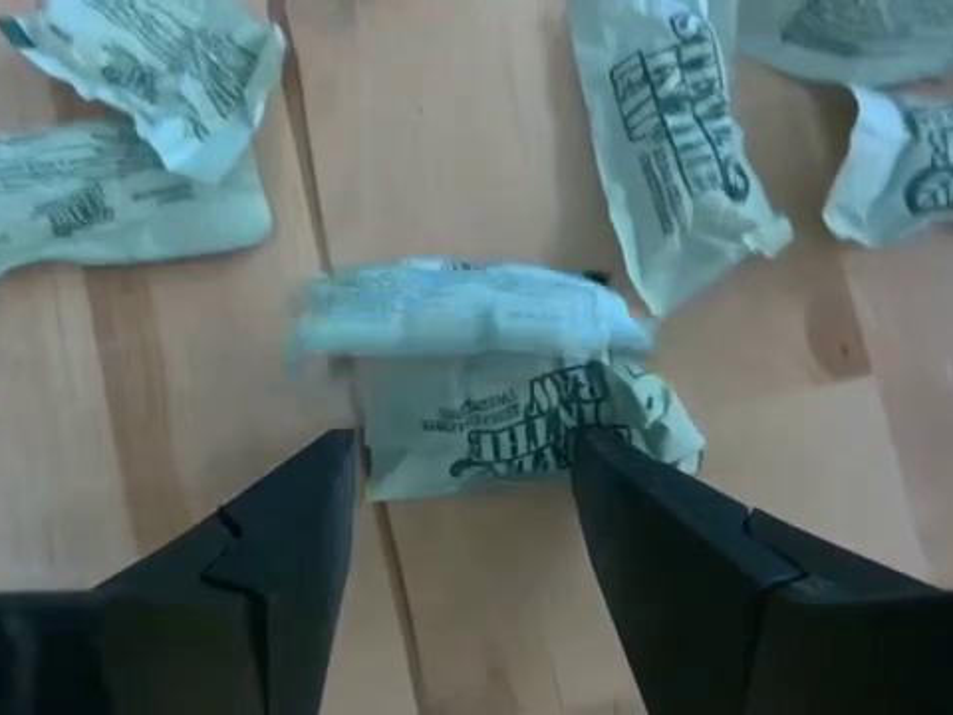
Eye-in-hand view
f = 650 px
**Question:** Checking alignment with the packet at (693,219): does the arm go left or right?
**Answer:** right

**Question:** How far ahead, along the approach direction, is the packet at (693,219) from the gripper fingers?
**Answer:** 0.3 in

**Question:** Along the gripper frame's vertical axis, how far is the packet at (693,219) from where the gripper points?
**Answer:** up by 1.6 in

